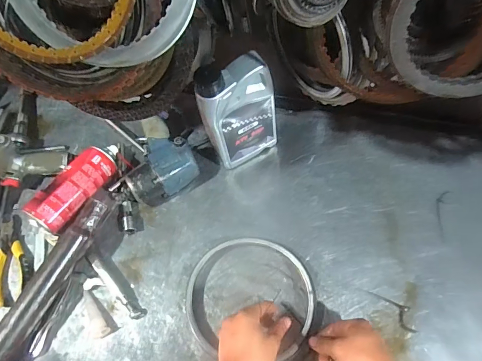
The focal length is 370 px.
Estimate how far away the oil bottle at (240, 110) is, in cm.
61.1
